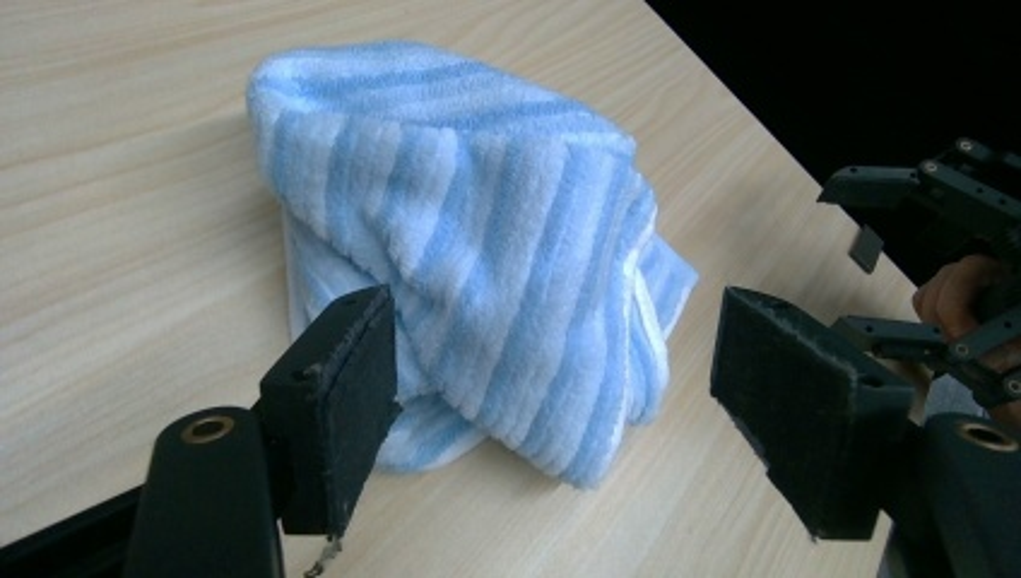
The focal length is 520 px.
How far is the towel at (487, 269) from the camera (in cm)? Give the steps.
Real span ≈ 14.2 cm
Opposite edges: (447, 54), (523, 456)
Apparent span = √((523 - 447)² + (456 - 54)²) = 409 px
Depth = focal length × real span / apparent span = 520 × 14.2 / 409 = 18.1 cm
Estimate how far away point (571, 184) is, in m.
0.163
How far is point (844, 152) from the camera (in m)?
0.470
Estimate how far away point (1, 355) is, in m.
0.159
